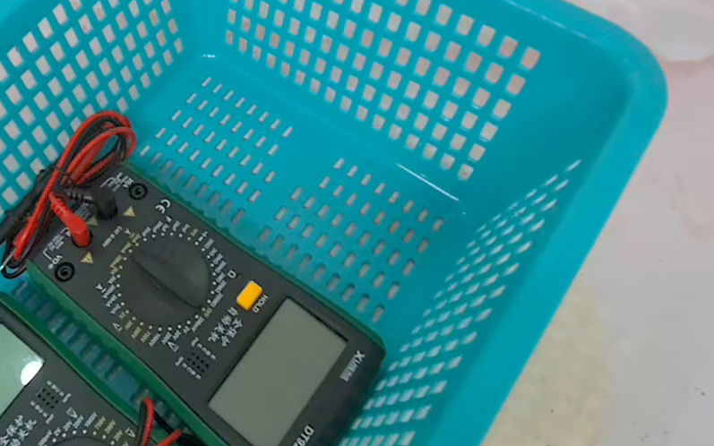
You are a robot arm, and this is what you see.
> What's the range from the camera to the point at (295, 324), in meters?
0.29 meters, roughly.
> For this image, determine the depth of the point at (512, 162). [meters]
0.33 meters from the camera.
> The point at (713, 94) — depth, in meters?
Maybe 0.42 meters.
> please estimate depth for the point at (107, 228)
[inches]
Approximately 11 inches.
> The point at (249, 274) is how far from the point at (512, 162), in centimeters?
My estimate is 14 centimeters.
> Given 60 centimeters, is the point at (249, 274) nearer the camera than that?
Yep
